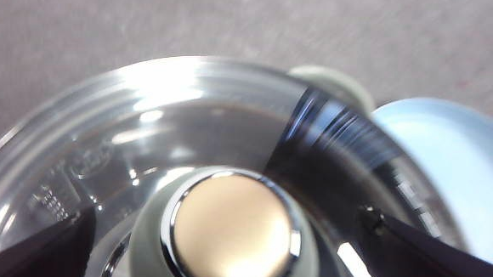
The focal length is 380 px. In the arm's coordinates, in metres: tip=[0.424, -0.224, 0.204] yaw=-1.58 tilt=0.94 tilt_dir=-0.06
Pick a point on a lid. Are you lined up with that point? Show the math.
Lid: pixel (106, 144)
Spot straight below the gripper: (227, 217)
Offset right in the picture ≈ -0.064 m
Offset up in the picture ≈ 0.067 m
Picture right, in the arm's axes = (cos(yaw), sin(yaw)) = (cos(-1.58), sin(-1.58)) = (-0.009, -1.000)
Picture up, in the arm's axes = (-sin(yaw), cos(yaw)) = (1.000, -0.009)
Move = offset right × picture right + offset up × picture up = -0.064 × (-0.009, -1.000) + 0.067 × (1.000, -0.009) = (0.068, 0.063) m
New position = tip + move = (0.424, -0.224) + (0.068, 0.063) = (0.492, -0.161) m
Distance to move = √(0.068² + 0.063²) = 0.093 m
Lined up (within 0.02 m)? 0.093 ≥ 0.02, so no
